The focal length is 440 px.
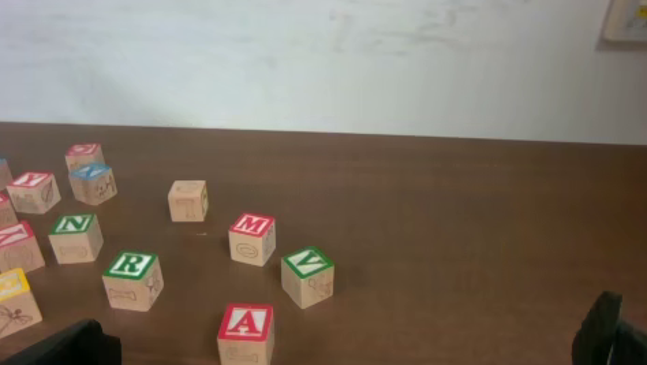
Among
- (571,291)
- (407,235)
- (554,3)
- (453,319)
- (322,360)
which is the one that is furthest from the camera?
(554,3)

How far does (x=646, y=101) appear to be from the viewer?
1.953 ft

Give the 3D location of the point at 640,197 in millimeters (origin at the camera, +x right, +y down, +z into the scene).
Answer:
(361, 17, 499)

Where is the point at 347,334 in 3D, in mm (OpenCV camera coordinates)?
(17, 108, 315)

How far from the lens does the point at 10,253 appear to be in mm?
350

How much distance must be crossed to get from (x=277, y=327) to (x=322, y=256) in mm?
62

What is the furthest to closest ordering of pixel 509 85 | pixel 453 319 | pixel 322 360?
pixel 509 85
pixel 453 319
pixel 322 360

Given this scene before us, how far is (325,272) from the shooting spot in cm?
33.3

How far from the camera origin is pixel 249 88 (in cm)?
60.6

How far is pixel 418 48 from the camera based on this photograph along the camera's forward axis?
57.0 centimetres

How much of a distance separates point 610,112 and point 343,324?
514mm

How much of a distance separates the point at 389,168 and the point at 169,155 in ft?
0.91

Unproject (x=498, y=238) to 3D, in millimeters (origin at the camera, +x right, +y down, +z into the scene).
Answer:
(169, 54, 425)

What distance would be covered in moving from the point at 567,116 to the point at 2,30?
76.8 cm

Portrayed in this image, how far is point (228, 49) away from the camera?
1.901ft

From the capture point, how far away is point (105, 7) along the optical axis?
55.7 cm

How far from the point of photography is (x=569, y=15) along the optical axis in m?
0.54

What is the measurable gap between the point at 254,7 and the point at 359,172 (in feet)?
0.80

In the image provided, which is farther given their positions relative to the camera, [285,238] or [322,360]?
[285,238]

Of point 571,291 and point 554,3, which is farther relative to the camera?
point 554,3

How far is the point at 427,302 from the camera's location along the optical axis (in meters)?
0.34

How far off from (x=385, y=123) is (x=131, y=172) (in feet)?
1.11

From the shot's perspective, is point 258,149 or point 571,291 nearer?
point 571,291
